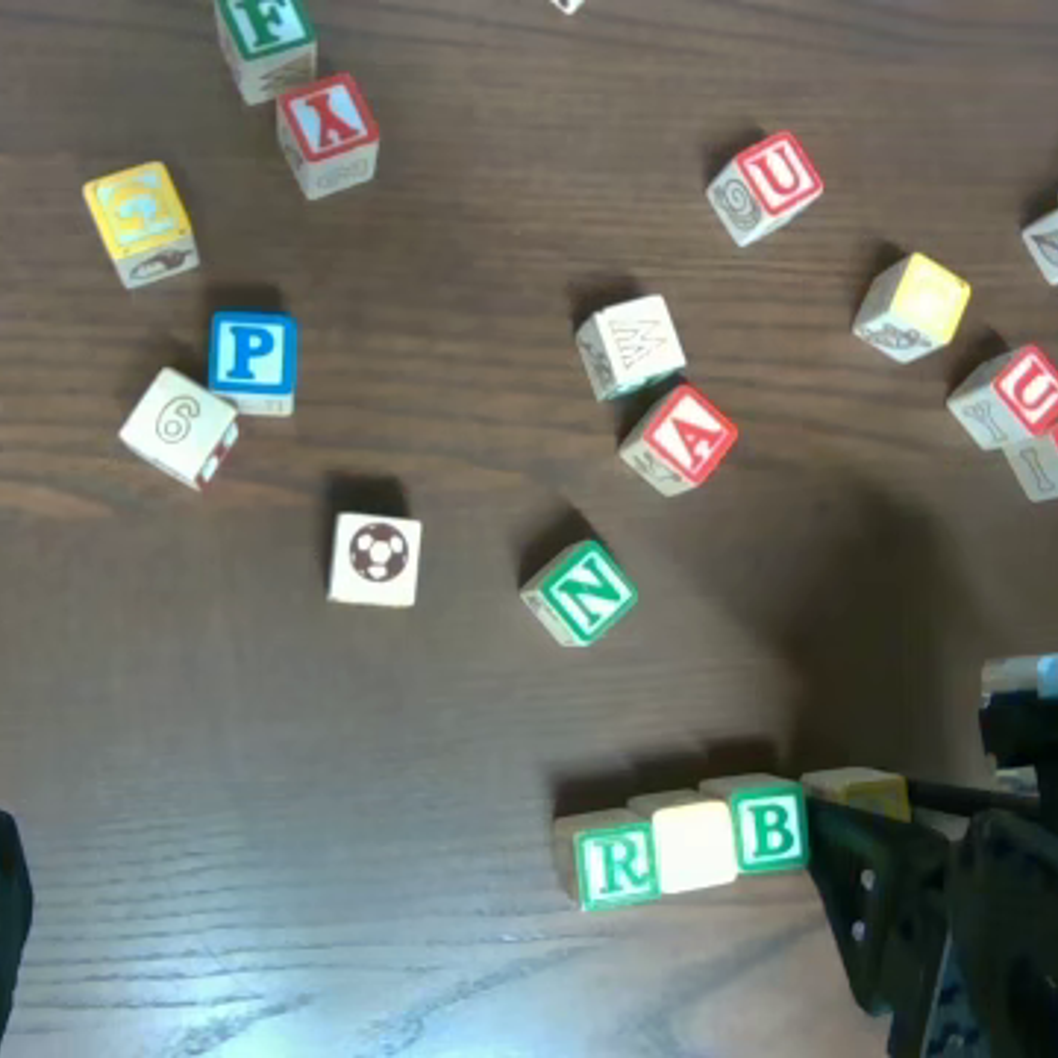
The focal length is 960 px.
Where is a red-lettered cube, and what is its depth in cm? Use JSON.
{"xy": [686, 436], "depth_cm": 36.7}
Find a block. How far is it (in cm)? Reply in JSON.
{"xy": [136, 210], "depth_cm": 33.9}
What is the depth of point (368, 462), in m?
0.374
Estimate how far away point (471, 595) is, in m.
0.375
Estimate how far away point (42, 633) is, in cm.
34.4
